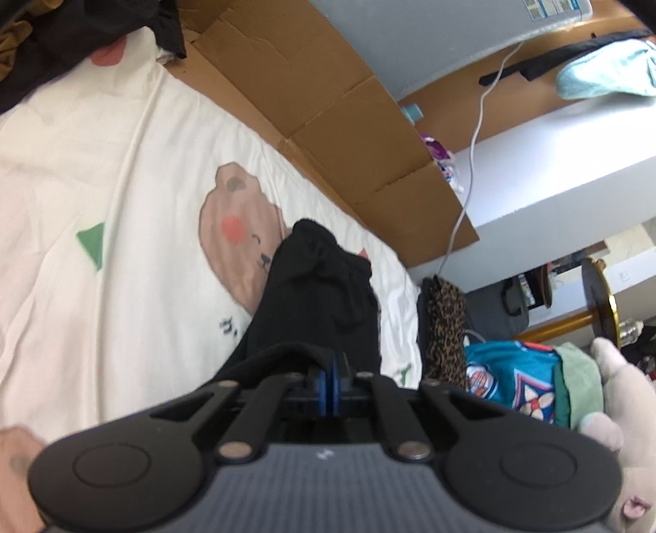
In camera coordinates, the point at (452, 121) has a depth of 0.721 meters.
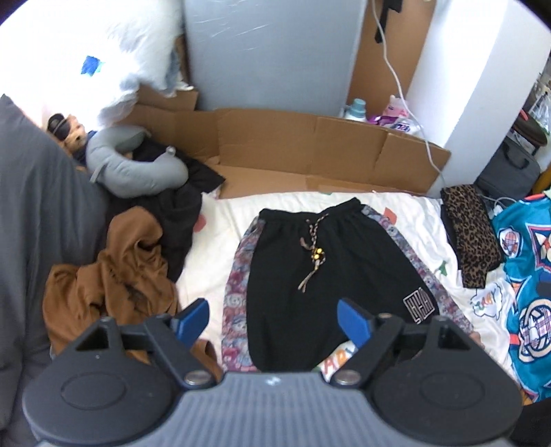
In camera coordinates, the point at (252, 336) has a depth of 0.508 meters.
